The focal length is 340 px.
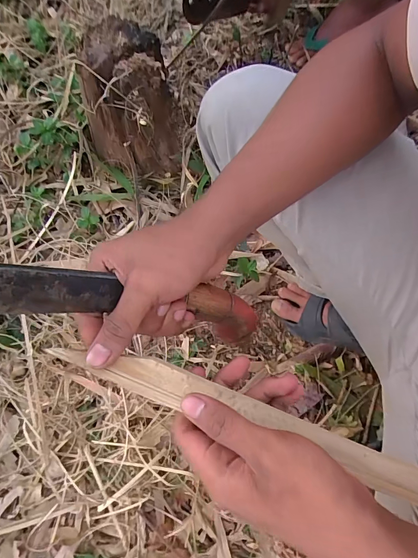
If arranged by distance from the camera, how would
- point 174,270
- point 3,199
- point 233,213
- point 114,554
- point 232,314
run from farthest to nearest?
point 3,199 → point 114,554 → point 232,314 → point 233,213 → point 174,270

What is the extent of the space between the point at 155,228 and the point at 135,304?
0.057 m

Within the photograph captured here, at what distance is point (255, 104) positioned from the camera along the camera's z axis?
0.339 meters

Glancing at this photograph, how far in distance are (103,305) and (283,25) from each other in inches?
33.80

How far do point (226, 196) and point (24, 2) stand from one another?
38.15 inches

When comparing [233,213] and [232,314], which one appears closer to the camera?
[233,213]

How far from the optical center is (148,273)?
0.210m

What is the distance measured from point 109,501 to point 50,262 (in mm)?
414

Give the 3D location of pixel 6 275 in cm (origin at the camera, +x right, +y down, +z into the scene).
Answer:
(-11.7, -0.2, 19.3)

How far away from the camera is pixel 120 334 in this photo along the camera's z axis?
21.6 cm

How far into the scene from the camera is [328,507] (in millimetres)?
171

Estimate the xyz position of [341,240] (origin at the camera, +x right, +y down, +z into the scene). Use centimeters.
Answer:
(13.5, -4.0, 34.6)

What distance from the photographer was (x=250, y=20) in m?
0.794

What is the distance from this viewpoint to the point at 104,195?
0.640 m

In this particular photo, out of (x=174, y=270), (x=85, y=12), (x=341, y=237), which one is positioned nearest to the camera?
(x=174, y=270)

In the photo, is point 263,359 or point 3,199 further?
point 3,199

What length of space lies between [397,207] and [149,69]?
0.402m

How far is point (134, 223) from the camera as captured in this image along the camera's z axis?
65.0cm

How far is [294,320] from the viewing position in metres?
0.601

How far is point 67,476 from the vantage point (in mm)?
538

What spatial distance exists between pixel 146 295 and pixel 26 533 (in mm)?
534

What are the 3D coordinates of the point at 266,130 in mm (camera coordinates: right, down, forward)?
(45, -117, 266)

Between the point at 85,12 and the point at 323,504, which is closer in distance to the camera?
the point at 323,504
